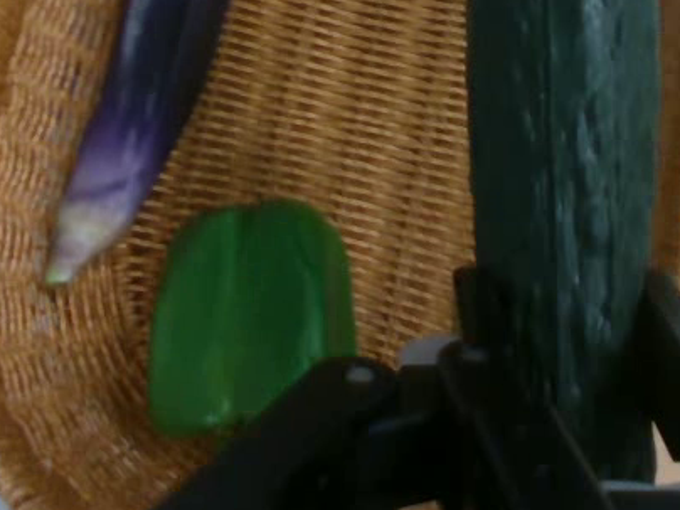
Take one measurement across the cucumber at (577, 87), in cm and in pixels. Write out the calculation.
Real size ≈ 3.0 cm
Edge pixels: (468, 86), (658, 88)
Size in pixels = √((658 - 468)² + (88 - 86)²) = 190 px
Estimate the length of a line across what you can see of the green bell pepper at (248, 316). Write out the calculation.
Real size ≈ 7.1 cm
Edge pixels: (150, 325), (353, 307)
Size in pixels = √((353 - 150)² + (325 - 307)²) = 204 px
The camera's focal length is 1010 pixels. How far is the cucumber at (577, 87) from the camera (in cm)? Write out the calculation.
Depth = focal length · real size / size in pixels = 1010 · 3.0 / 190 = 15.9 cm
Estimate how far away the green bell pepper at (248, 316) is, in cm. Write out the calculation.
Depth = focal length · real size / size in pixels = 1010 · 7.1 / 204 = 35.2 cm
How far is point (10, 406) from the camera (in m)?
0.350
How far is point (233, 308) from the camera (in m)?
0.341
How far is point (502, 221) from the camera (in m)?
0.157
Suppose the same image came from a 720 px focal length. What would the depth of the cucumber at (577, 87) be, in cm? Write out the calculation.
Depth = focal length · real size / size in pixels = 720 · 3.0 / 190 = 11.4 cm
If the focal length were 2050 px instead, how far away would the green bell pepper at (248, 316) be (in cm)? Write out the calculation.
Depth = focal length · real size / size in pixels = 2050 · 7.1 / 204 = 71.3 cm
